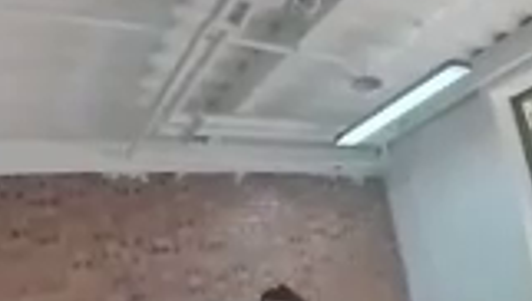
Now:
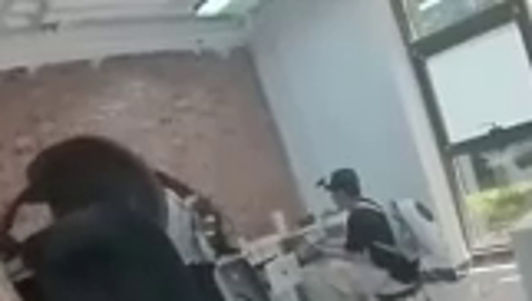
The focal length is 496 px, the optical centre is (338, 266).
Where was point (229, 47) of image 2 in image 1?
[364, 176]
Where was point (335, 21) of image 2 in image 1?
[468, 159]
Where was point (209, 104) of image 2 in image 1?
[339, 228]
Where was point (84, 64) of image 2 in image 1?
[227, 177]
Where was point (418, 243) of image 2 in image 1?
out of view
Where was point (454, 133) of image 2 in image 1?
out of view
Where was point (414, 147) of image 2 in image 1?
out of view
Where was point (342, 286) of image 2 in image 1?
out of view
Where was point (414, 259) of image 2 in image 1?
out of view
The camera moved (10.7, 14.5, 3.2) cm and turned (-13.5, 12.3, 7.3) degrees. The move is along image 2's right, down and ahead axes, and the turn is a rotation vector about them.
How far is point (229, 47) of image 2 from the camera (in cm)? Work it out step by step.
Same point in image 1: (364, 176)
Lens distortion: too large to triangulate
Estimated depth ≈ 603.4 cm
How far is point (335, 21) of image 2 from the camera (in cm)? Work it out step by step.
Same point in image 1: (468, 159)
Lens distortion: too large to triangulate
Estimated depth ≈ 542.1 cm
